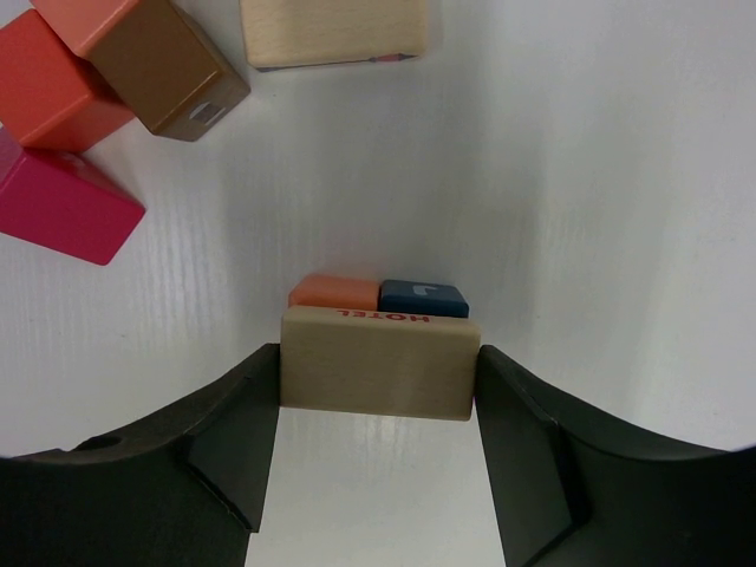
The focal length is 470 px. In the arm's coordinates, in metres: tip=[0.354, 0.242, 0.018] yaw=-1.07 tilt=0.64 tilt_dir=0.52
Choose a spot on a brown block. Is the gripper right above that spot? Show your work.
Brown block: at (347, 359)
Spot straight below the gripper: (377, 356)
Gap right in the image ~ -0.008 m
Gap up in the image ~ 0.003 m
Image right, in the arm's axes = (cos(yaw), sin(yaw)) = (cos(-1.07), sin(-1.07)) = (0.480, -0.877)
Image up, in the arm's axes = (-sin(yaw), cos(yaw)) = (0.877, 0.480)
Move = gap right * image right + gap up * image up = -0.008 * (0.480, -0.877) + 0.003 * (0.877, 0.480) = (-0.001, 0.008) m
Target = tip + move = (0.354, 0.242) + (-0.001, 0.008) = (0.353, 0.250) m
Distance to move = sqrt((-0.001)**2 + 0.008**2) = 0.008 m
Lined up (within 0.02 m)? 0.008 < 0.02, so yes
